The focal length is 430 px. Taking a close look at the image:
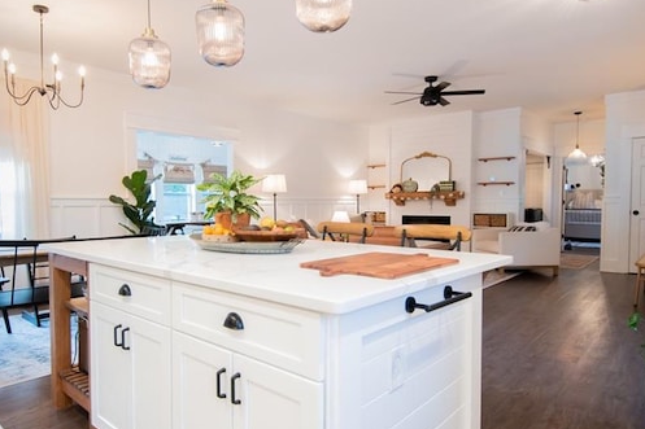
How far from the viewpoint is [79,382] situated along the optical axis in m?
2.10

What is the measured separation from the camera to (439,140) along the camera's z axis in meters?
8.34

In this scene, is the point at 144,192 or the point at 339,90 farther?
the point at 339,90

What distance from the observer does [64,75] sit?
4.64 meters

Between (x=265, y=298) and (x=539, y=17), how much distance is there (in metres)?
3.91

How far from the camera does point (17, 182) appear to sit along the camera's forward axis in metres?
4.29

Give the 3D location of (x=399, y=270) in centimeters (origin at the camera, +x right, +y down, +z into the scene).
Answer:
(23, 17, 132)

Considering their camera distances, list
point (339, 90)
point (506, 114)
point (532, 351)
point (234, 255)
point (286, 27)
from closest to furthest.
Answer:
point (234, 255) → point (532, 351) → point (286, 27) → point (339, 90) → point (506, 114)

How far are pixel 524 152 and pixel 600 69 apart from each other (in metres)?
2.61

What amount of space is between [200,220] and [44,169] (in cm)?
189

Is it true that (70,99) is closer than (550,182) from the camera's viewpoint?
Yes

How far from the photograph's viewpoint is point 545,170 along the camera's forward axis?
9.37 meters

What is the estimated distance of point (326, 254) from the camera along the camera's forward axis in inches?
72.5

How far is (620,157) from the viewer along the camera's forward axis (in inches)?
272

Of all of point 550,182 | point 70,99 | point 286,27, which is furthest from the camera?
point 550,182

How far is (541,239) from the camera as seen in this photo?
6359 mm

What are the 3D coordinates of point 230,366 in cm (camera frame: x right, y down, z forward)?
(-27, 44, 123)

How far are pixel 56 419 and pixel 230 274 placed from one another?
1.64m

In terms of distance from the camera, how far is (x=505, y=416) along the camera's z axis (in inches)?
89.7

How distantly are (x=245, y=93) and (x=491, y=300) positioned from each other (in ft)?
14.2

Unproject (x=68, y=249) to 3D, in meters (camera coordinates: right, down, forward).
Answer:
(-1.24, 0.17, 2.03)

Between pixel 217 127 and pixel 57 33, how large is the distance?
260 cm

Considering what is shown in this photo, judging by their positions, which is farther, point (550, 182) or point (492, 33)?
point (550, 182)
